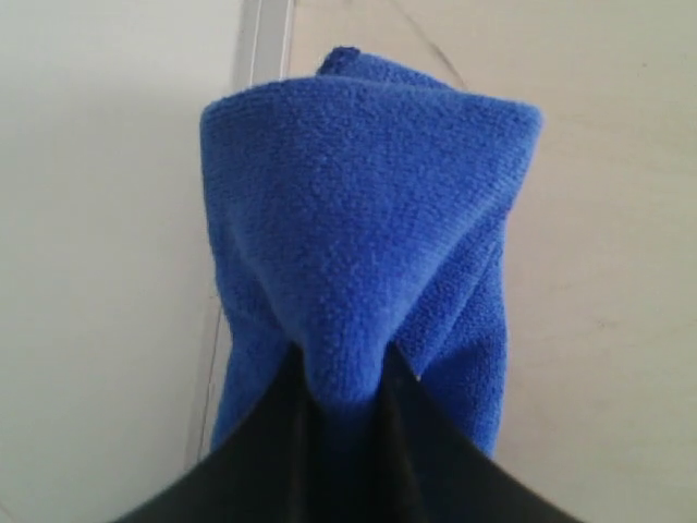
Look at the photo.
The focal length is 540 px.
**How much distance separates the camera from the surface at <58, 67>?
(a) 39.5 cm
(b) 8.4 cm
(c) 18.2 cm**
c

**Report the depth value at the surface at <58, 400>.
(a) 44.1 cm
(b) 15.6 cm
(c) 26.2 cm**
b

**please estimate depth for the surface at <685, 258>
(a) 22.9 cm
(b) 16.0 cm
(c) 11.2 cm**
b

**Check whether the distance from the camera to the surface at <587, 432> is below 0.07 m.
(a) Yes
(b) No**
b

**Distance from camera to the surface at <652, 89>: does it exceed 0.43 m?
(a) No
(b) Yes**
a

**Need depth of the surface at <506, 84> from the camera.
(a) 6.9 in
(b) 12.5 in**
a

